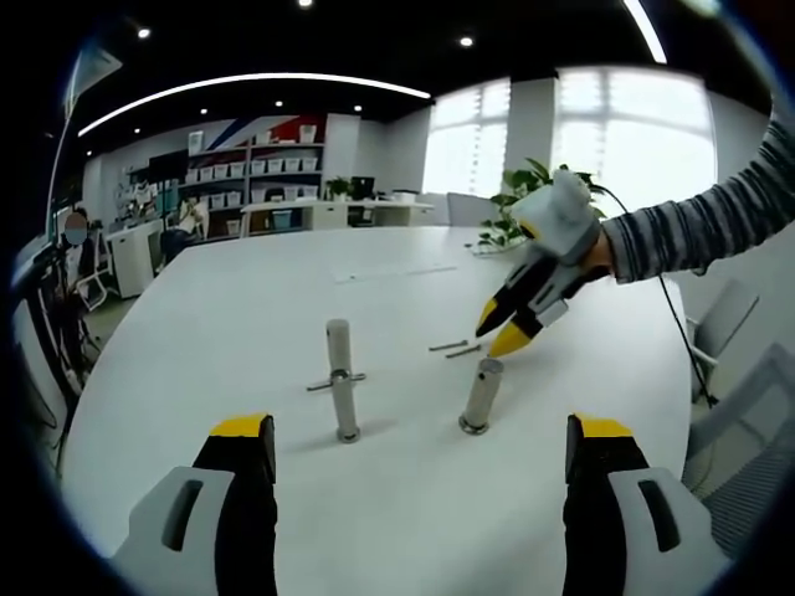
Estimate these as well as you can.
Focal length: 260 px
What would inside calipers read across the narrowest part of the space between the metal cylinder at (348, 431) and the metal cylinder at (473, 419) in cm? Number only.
8.3
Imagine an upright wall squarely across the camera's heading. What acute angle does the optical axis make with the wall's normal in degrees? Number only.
24
